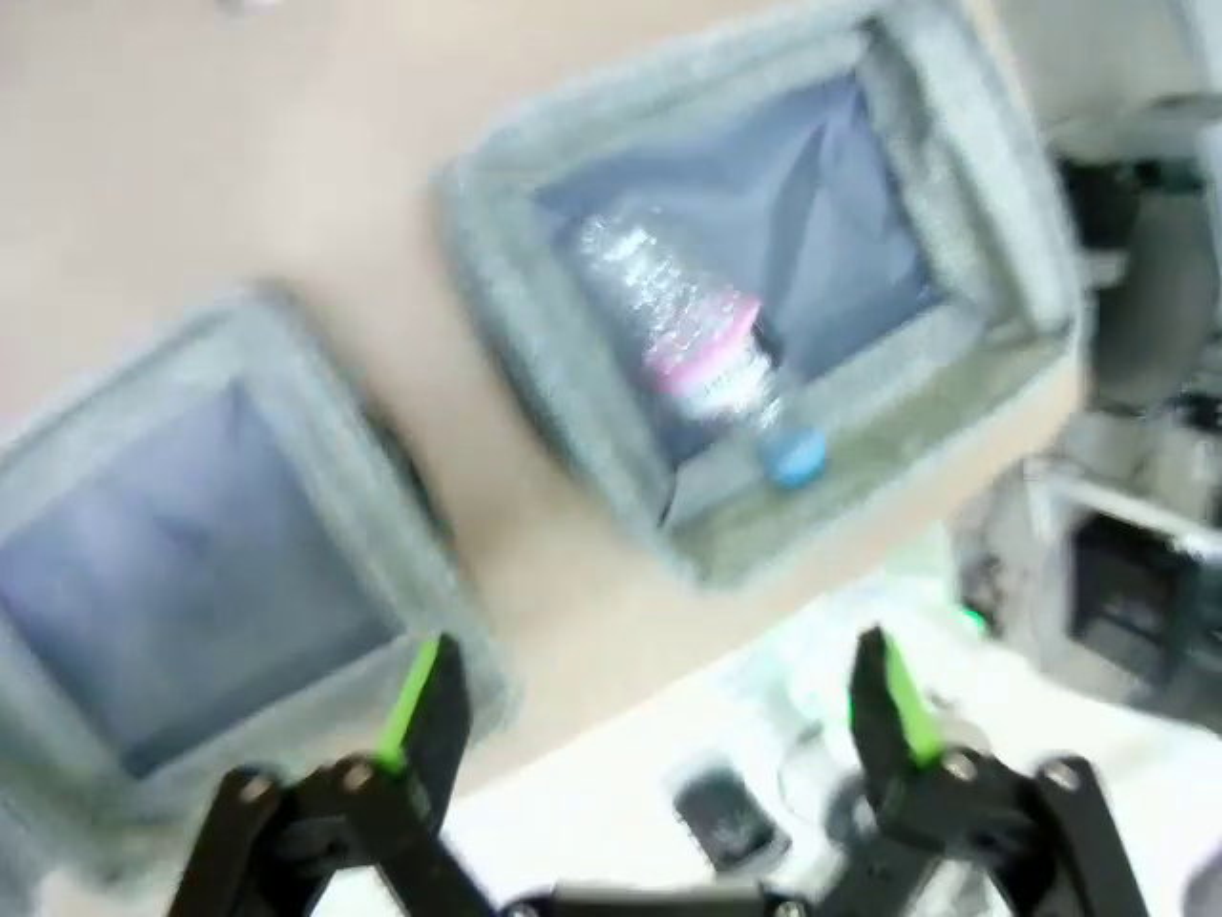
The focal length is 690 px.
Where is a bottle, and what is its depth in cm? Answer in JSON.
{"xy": [690, 323], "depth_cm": 29.4}
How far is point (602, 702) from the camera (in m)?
0.393
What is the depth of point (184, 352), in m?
0.258
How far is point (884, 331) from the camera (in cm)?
38.4
